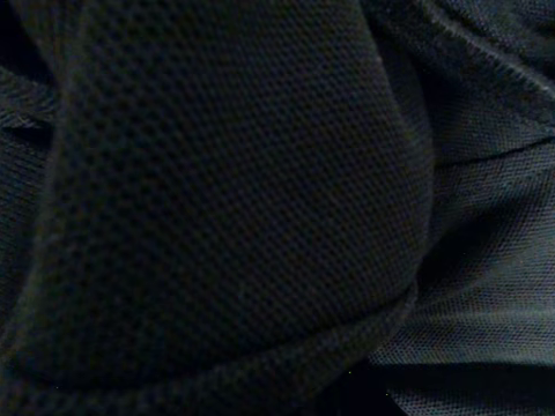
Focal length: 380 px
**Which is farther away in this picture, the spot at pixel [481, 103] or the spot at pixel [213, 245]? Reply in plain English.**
Comparing the spot at pixel [481, 103] with the spot at pixel [213, 245], the object at greater depth is the spot at pixel [481, 103].

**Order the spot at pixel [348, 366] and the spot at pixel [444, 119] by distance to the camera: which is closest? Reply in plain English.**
From the camera's viewpoint, the closer of the spot at pixel [348, 366] and the spot at pixel [444, 119] is the spot at pixel [348, 366].

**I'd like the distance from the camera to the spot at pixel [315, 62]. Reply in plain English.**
The spot at pixel [315, 62] sits 0.061 metres from the camera.

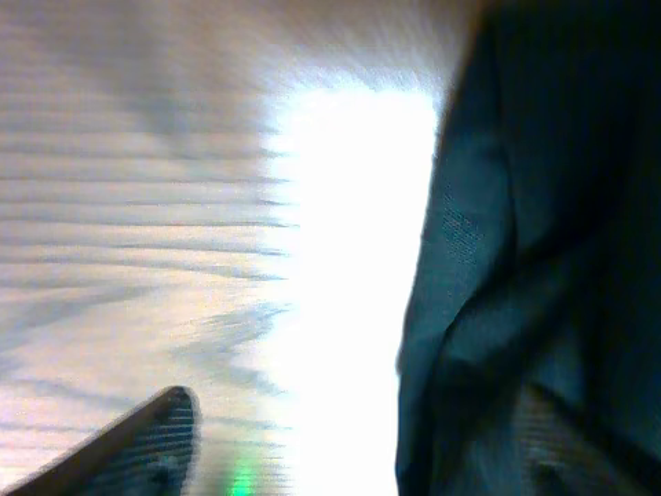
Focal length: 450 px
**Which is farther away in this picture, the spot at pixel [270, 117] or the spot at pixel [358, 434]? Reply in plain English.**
Comparing the spot at pixel [270, 117] with the spot at pixel [358, 434], the object at greater depth is the spot at pixel [358, 434].

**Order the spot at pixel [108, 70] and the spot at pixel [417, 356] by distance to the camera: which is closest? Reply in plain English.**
From the camera's viewpoint, the closer of the spot at pixel [108, 70] and the spot at pixel [417, 356] is the spot at pixel [108, 70].

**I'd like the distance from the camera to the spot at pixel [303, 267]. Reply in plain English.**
The spot at pixel [303, 267] sits 0.142 metres from the camera.

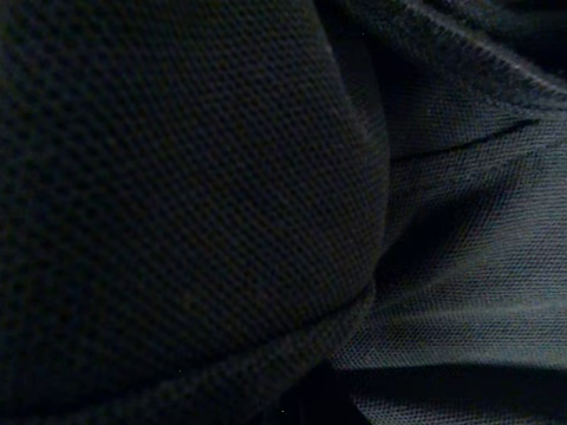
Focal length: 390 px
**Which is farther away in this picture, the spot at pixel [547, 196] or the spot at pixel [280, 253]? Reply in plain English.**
Comparing the spot at pixel [547, 196] with the spot at pixel [280, 253], the object at greater depth is the spot at pixel [547, 196].

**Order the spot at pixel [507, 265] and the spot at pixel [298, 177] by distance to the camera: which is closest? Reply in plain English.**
From the camera's viewpoint, the closer of the spot at pixel [507, 265] and the spot at pixel [298, 177] is the spot at pixel [298, 177].

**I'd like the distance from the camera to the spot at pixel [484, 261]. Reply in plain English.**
The spot at pixel [484, 261] sits 0.100 metres from the camera.

